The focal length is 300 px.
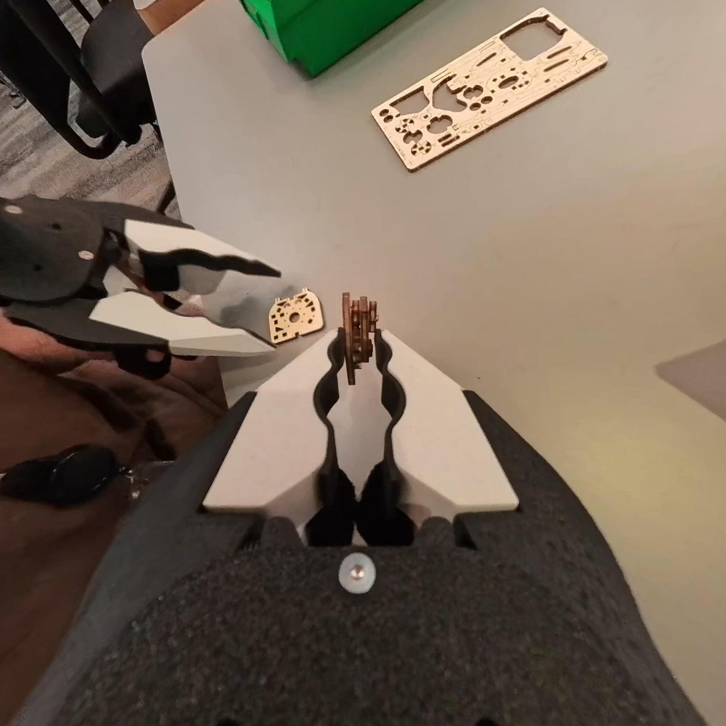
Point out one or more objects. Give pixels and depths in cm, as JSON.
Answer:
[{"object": "black chair", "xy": [78, 70], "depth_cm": 70.8}, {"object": "punched-out wooden parts sheet", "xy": [487, 94], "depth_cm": 25.4}, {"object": "grey table", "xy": [511, 275], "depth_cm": 20.8}, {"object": "green box", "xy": [326, 28], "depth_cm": 29.7}]

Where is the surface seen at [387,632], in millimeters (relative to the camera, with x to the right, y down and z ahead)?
(4, 38, 43)

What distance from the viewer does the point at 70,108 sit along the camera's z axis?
1.81m

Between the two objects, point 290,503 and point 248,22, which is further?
point 248,22

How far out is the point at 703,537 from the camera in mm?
145

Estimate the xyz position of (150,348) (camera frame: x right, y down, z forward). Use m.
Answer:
(-0.126, -0.008, 0.181)

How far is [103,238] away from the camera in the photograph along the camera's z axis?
0.19 metres

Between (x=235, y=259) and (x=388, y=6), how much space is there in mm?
317

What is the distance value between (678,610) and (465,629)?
179 millimetres

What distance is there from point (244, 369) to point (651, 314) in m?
0.28

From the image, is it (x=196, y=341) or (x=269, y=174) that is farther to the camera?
(x=269, y=174)

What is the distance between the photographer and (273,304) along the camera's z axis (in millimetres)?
257

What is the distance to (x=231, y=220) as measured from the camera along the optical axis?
0.30 meters

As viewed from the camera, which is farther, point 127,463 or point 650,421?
point 127,463

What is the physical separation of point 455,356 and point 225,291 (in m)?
0.21

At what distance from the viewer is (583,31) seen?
0.25 meters

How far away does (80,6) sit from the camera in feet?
3.85

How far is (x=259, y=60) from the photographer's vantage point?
37.0 centimetres
